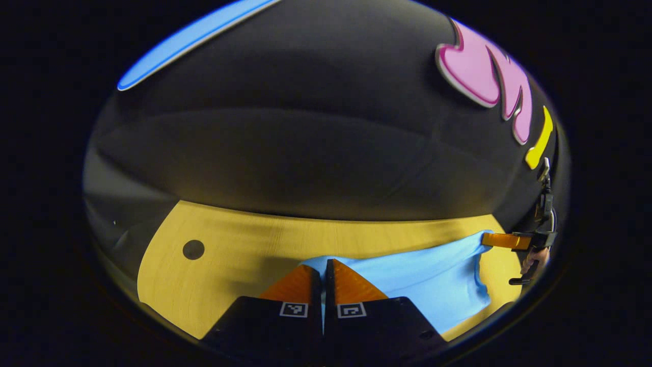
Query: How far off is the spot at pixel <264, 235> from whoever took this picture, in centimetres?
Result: From the lens, the spot at pixel <264, 235> is about 29.7 cm away.
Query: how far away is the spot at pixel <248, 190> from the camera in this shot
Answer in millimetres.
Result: The estimated depth of the spot at pixel <248, 190> from the camera is 224 mm.
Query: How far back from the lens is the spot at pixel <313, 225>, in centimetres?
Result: The camera is separated from the spot at pixel <313, 225> by 33.5 cm.
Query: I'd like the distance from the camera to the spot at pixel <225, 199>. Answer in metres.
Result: The range from the camera to the spot at pixel <225, 199> is 0.257 m.
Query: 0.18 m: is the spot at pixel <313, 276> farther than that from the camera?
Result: no
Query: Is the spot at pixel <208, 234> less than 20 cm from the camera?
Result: no
